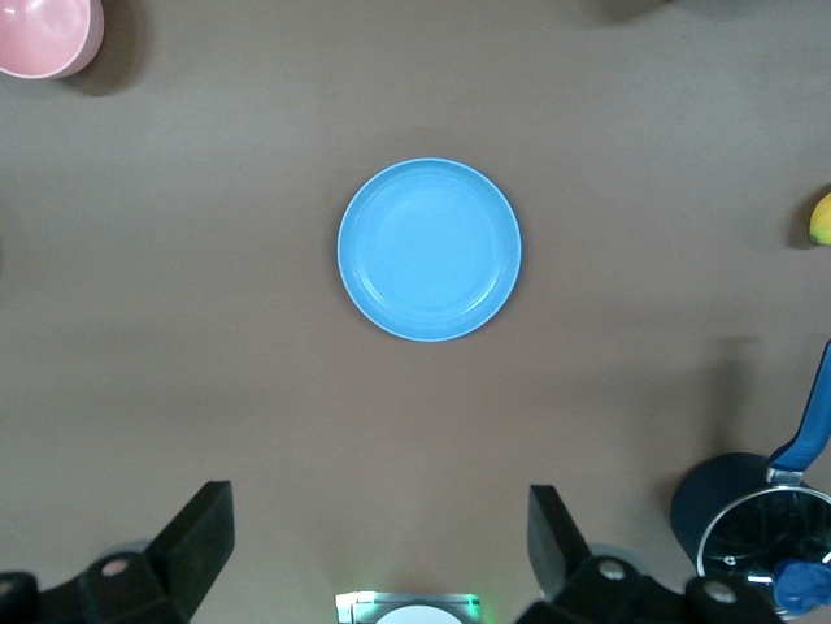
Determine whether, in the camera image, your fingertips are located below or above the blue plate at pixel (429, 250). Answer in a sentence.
The fingertips appear below the blue plate at pixel (429, 250) in the camera image.
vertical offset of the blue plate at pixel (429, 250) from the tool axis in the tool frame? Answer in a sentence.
To bring the jaws onto the blue plate at pixel (429, 250) vertically in the wrist view, the gripper should travel 8.4 cm up.
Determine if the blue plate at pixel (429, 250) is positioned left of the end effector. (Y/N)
N
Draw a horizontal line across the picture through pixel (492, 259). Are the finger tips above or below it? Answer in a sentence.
In the picture, the finger tips are below pixel (492, 259).
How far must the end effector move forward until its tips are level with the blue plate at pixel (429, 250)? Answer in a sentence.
The forward offset of the blue plate at pixel (429, 250) from the gripper's fingertips along the gripper's pointing direction is 41.1 cm.
